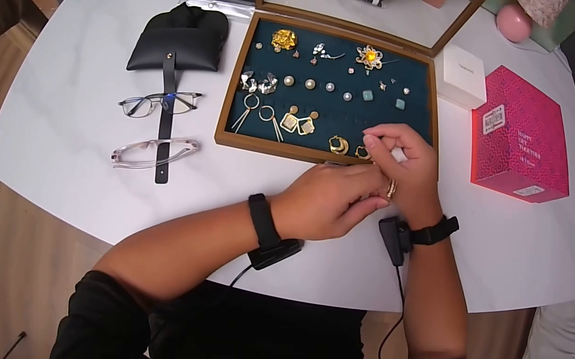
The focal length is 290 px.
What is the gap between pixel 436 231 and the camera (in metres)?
0.34

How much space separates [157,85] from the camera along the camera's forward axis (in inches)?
16.09

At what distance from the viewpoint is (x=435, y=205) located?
1.130 ft

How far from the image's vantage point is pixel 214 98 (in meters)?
0.43

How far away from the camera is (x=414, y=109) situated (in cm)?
44.1

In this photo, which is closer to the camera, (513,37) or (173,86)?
(173,86)

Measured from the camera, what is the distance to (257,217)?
0.33 metres

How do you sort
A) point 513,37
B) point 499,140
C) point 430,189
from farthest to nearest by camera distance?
point 513,37, point 499,140, point 430,189

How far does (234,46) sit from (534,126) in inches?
22.36

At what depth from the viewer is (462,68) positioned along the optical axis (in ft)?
1.45

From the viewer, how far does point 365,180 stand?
305 millimetres

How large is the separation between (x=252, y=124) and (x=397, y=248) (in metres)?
0.27

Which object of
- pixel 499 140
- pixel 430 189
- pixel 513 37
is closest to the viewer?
pixel 430 189

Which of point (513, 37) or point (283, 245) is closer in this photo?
point (283, 245)

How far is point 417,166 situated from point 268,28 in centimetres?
33.3

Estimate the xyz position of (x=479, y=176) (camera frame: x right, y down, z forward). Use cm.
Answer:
(33.8, 0.2, 42.9)

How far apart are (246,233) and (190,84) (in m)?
0.26

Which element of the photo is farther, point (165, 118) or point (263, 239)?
point (165, 118)

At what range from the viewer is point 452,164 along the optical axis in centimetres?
43.6

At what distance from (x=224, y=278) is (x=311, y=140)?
23.7cm

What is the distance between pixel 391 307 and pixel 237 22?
54.7 centimetres

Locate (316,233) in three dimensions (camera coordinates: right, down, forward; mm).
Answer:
(33, 63, 329)

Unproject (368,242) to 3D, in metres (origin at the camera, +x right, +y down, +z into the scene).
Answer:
(0.119, 0.095, 0.408)
